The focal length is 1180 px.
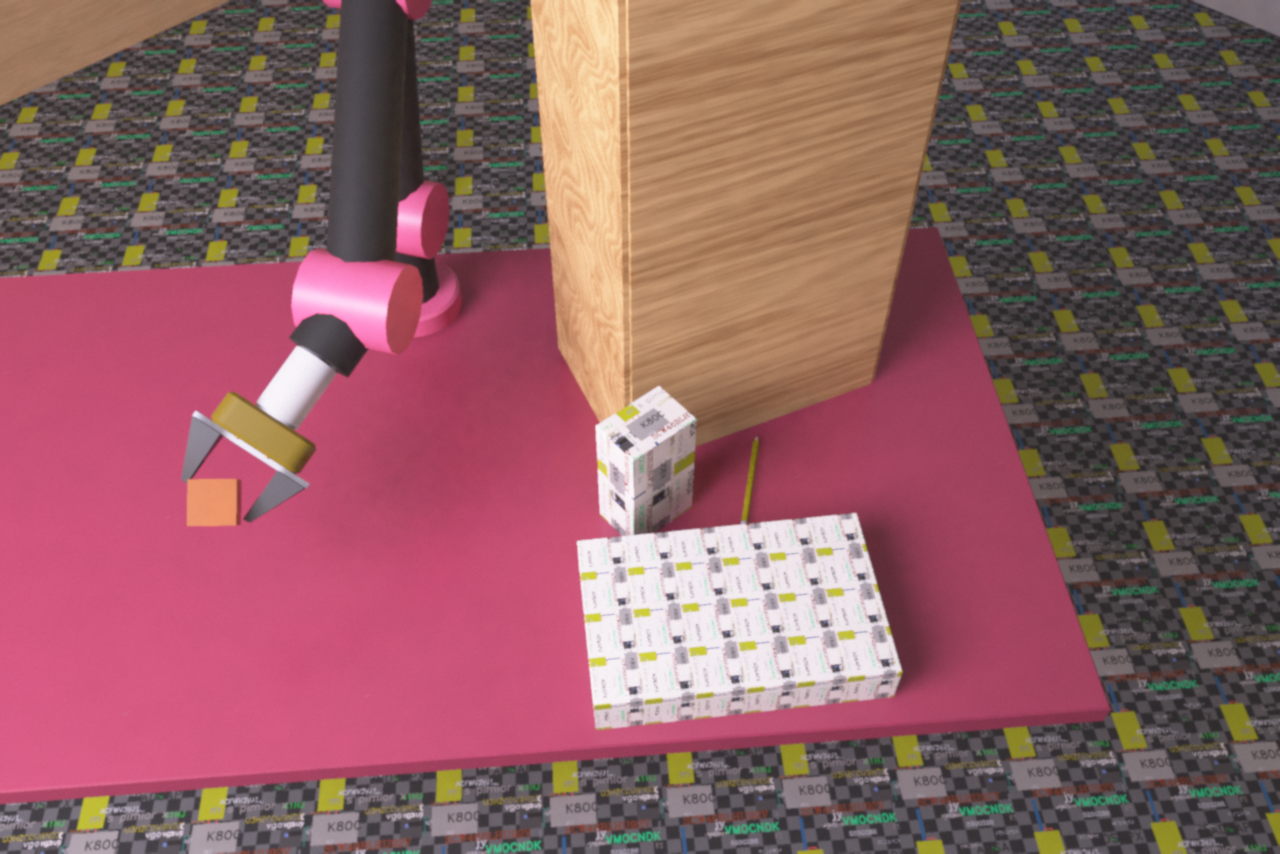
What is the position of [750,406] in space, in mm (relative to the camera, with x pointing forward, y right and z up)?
(1396, 131, 24)

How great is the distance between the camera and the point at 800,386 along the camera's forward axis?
1410 millimetres

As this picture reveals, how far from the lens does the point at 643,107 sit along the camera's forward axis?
1002 millimetres

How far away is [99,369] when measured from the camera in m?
1.49

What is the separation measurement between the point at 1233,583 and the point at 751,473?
1.39m

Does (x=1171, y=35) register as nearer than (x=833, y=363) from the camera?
No

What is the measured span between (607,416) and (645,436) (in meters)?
0.18

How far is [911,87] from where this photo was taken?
1121 mm

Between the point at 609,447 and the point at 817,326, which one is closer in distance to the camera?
the point at 609,447

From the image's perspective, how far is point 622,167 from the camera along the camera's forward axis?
1.05 metres

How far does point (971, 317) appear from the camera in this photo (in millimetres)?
2743

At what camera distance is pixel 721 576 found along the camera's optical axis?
48.36 inches

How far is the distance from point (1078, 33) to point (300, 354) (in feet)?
10.02

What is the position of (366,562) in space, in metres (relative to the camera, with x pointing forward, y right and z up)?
(1.305, -0.304, -0.150)

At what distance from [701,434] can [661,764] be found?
2.879ft

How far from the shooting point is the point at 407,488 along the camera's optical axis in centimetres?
137.0

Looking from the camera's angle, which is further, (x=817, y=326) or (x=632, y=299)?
(x=817, y=326)

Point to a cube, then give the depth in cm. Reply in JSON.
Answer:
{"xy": [214, 502], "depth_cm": 112.6}
